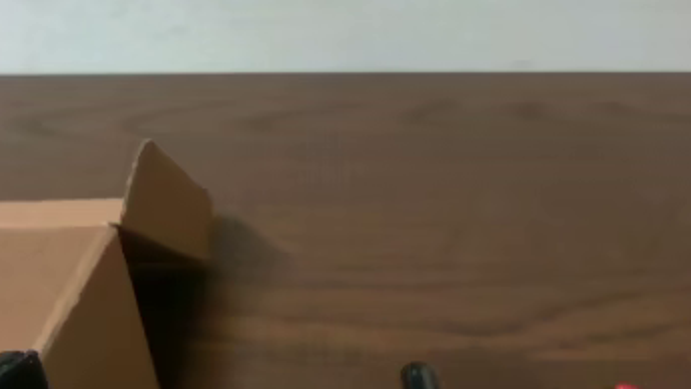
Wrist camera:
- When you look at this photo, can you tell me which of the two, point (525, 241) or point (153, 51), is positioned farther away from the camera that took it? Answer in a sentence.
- Depth comparison of point (525, 241) and point (153, 51): the farther is point (153, 51).
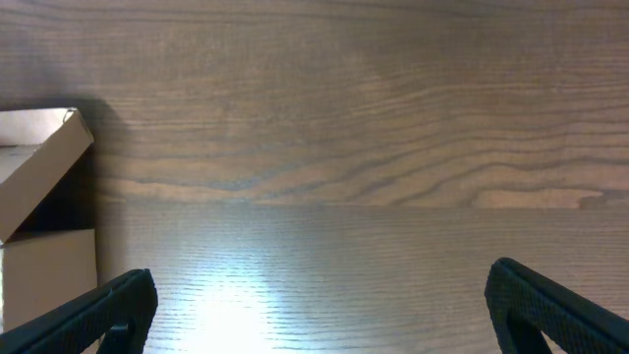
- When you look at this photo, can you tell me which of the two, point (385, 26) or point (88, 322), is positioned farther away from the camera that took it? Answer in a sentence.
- Depth comparison of point (385, 26) and point (88, 322): the farther is point (385, 26).
